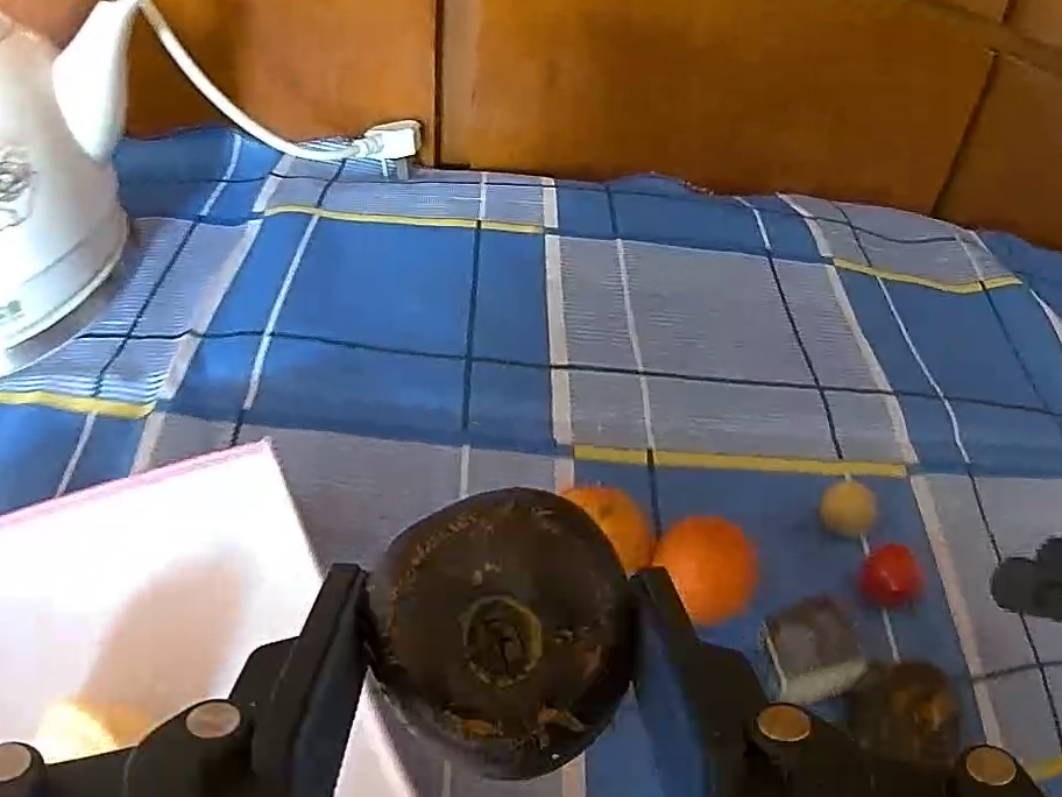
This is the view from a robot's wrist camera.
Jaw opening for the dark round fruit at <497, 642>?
about 4.1cm
